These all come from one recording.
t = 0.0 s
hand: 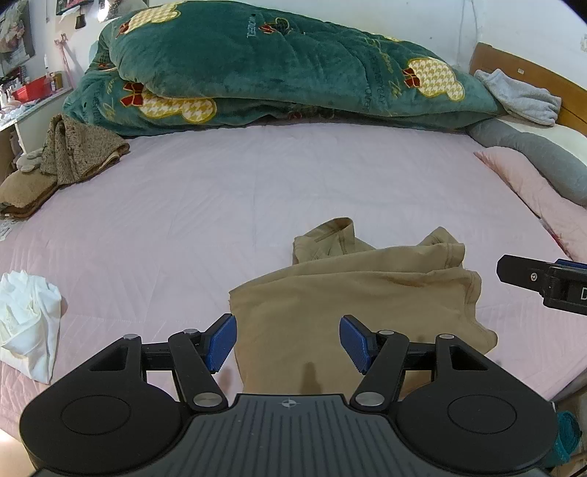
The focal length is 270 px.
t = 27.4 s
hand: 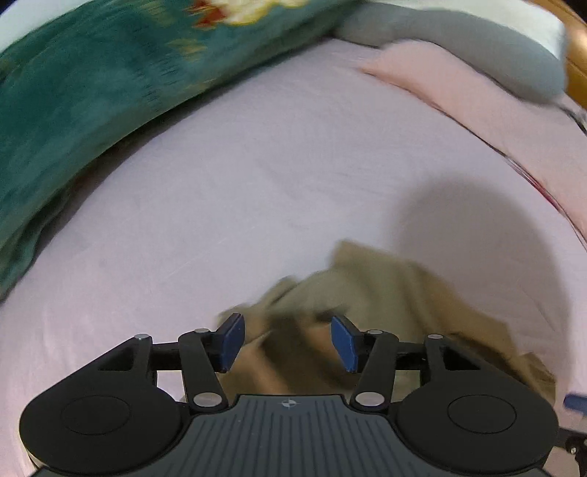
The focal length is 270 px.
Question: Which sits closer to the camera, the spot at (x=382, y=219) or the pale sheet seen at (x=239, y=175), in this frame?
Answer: the spot at (x=382, y=219)

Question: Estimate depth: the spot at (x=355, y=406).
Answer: about 2.4 inches

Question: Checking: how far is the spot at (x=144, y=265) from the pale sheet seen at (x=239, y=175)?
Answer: about 7.2 inches

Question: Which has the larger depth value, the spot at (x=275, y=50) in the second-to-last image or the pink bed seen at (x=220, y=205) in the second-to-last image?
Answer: the spot at (x=275, y=50) in the second-to-last image

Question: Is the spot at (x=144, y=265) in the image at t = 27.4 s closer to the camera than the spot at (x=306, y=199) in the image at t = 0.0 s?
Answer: yep

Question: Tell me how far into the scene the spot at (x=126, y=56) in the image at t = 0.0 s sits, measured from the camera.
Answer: about 19.6 inches

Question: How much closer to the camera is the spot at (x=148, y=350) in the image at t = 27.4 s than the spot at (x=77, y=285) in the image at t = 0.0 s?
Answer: 8.8 inches

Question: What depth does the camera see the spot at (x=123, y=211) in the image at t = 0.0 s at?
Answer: about 16.9 inches

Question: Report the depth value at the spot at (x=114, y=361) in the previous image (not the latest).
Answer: about 3.0 inches

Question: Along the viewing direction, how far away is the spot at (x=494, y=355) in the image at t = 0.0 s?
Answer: about 10.9 inches

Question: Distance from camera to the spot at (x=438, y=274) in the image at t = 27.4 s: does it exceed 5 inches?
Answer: yep

